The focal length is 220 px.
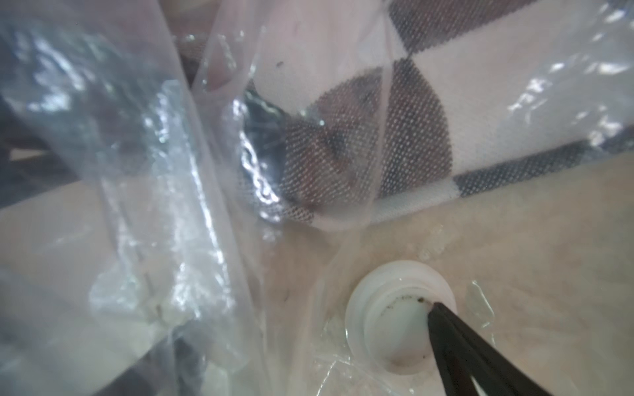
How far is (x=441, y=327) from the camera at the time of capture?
0.085m

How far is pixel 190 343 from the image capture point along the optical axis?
79 millimetres

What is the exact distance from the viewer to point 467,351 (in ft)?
0.244

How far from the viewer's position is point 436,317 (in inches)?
3.73

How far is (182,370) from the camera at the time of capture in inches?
3.24

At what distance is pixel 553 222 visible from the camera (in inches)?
4.71

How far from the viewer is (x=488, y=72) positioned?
3.35 inches

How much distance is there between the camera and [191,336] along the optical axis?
0.080 meters

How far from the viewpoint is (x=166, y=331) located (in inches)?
6.11
